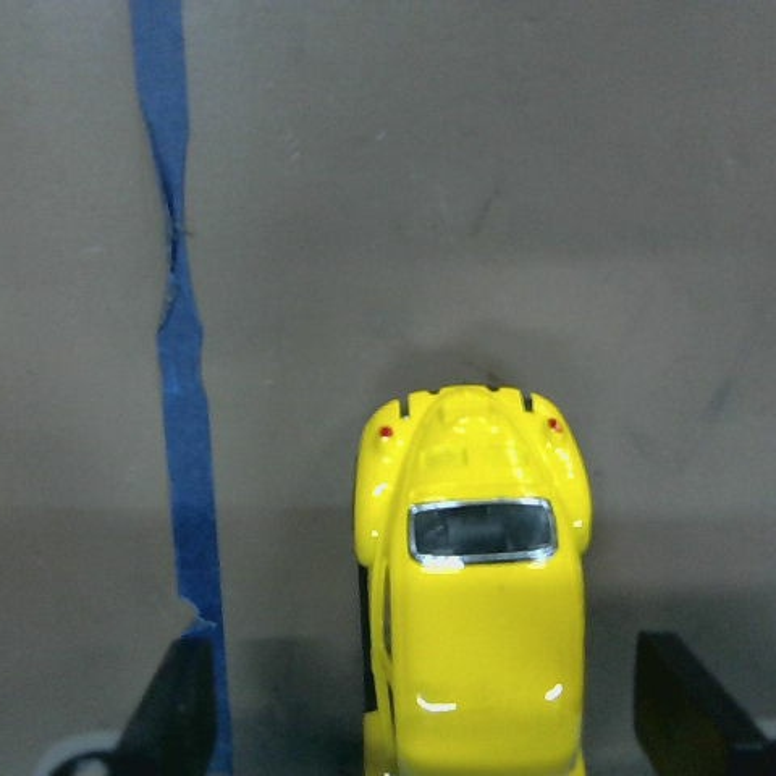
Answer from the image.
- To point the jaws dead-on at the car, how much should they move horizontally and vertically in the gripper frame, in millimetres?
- 8mm right, then 43mm up
